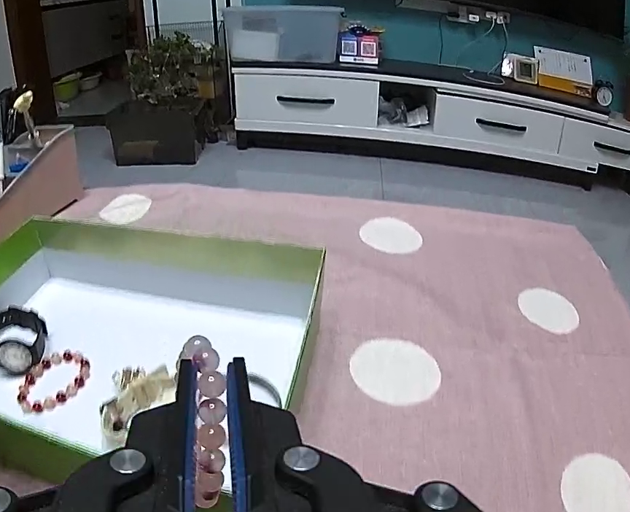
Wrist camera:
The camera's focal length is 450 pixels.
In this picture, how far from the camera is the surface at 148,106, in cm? 176.3 centimeters
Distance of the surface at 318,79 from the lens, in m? 1.703 meters
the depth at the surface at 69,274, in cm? 38.7 centimeters
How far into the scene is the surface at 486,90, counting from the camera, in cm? 164.7 centimeters
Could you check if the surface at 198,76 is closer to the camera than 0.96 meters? No
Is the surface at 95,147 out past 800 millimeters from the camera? Yes
